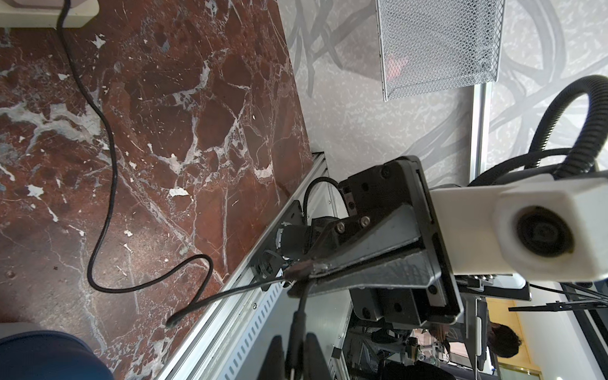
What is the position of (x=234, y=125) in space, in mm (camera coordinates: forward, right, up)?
(412, -114, 95)

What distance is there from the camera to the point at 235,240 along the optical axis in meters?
0.40

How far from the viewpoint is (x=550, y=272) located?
0.341ft

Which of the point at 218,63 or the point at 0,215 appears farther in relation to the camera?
the point at 218,63

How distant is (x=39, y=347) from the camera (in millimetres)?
134

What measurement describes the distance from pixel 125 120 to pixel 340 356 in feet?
2.67

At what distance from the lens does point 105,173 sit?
0.24 metres

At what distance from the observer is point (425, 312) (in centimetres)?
16.8

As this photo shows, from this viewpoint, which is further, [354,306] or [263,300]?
[263,300]

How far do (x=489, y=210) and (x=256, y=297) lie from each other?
0.39 metres

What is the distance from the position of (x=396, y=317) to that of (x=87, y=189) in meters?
0.28

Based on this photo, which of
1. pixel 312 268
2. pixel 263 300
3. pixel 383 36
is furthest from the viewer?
pixel 383 36

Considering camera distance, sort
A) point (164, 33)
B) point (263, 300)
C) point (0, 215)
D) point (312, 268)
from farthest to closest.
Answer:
1. point (263, 300)
2. point (164, 33)
3. point (0, 215)
4. point (312, 268)

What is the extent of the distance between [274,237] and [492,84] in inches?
20.51

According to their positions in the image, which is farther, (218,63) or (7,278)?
(218,63)

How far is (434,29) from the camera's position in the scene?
49.2 centimetres

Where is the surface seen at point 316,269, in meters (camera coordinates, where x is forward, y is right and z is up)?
(0.125, 0.006, -0.037)

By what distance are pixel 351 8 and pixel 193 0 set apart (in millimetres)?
360

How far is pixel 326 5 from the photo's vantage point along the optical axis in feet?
1.93

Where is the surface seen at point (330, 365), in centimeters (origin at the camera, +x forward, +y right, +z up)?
(76.7, 7.9, -50.4)

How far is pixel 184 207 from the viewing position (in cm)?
31.9

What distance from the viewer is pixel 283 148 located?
54.8 centimetres

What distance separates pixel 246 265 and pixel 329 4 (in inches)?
21.49
